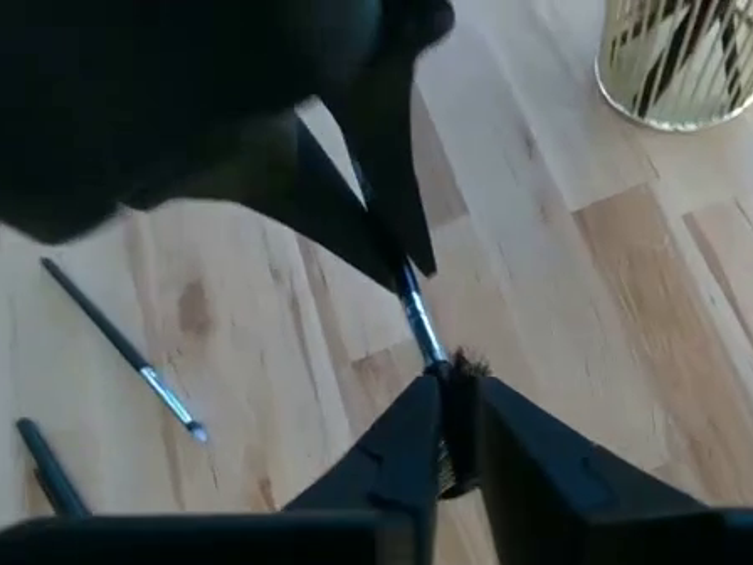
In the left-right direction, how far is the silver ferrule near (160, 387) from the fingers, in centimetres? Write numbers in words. left by fourteen centimetres
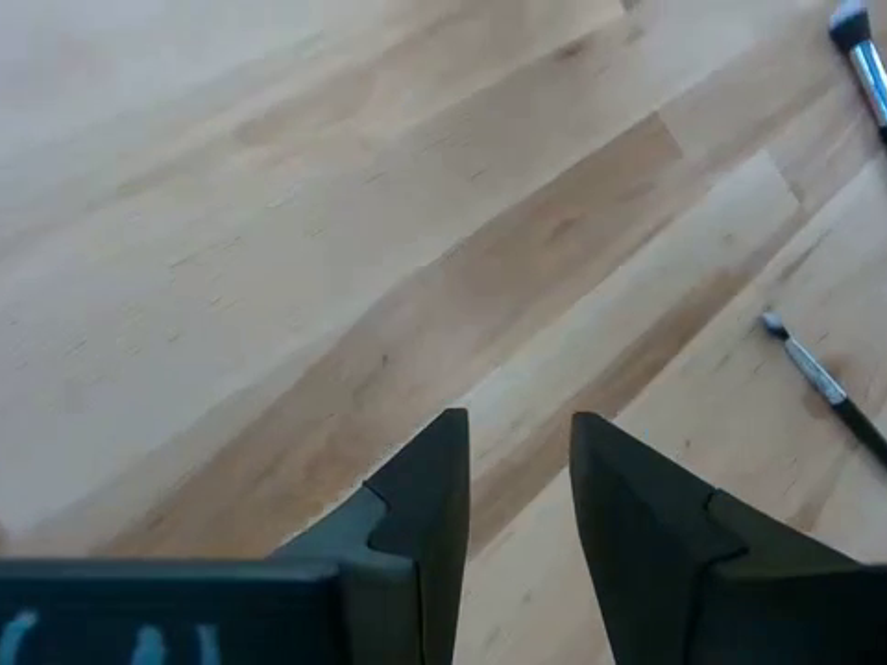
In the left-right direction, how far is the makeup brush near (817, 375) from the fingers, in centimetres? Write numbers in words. right by fifteen centimetres
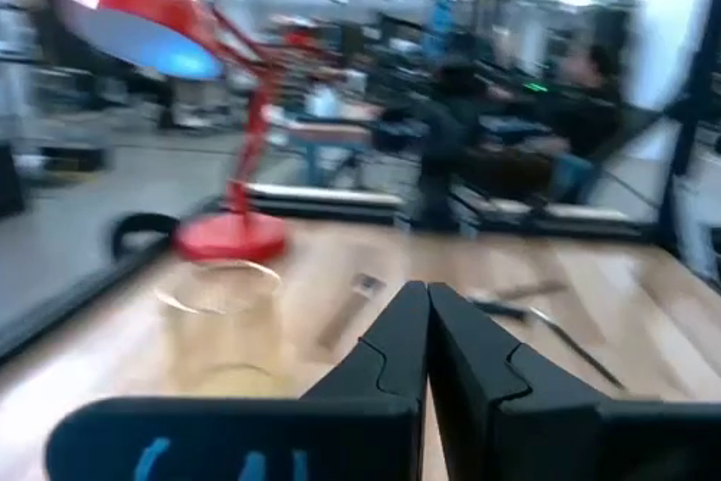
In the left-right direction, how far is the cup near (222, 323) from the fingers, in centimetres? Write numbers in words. left by thirteen centimetres
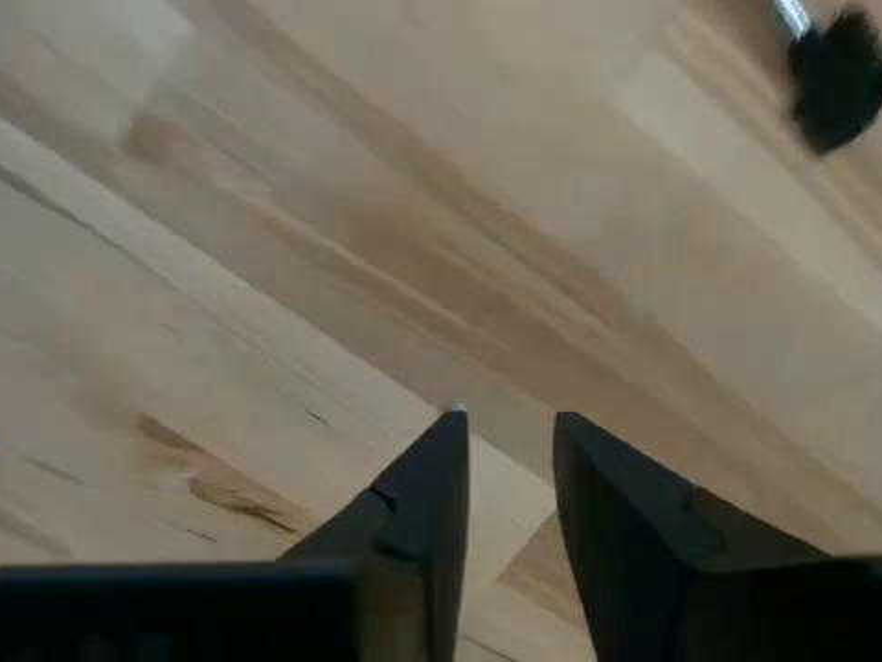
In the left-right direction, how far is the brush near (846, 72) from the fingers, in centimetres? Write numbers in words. right by eight centimetres
